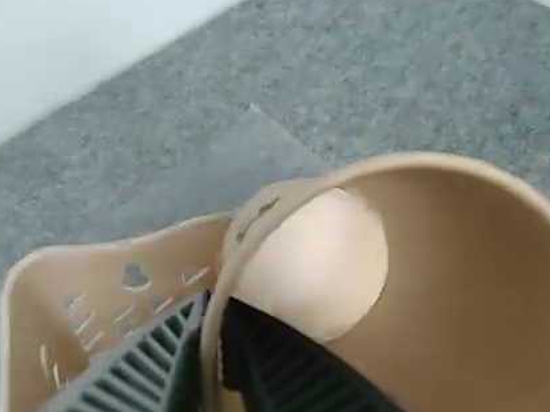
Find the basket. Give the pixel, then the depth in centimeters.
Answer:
[80,304], 21.9 centimeters

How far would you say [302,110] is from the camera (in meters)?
0.474

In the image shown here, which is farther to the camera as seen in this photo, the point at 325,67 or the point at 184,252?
the point at 325,67

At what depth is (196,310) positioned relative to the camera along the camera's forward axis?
0.127m

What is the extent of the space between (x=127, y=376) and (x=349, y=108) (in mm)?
398

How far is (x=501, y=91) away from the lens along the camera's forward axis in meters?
0.492

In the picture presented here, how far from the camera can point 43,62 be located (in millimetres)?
434

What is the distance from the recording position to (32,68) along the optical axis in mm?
431

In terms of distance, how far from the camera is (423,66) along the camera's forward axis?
0.508 metres

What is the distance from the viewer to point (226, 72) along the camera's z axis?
1.629ft

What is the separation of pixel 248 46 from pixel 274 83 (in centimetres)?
5.1

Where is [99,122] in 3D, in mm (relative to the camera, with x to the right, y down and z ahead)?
(-135, -65, 460)

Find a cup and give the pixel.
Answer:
[442, 330]

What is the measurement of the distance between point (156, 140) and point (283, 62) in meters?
0.132

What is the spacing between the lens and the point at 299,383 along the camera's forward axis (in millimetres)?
102

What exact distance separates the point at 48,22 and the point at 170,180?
0.452 ft

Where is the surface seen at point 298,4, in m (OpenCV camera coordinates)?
(0.021, -0.184, 0.553)

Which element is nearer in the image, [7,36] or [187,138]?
[7,36]

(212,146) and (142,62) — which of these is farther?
(142,62)
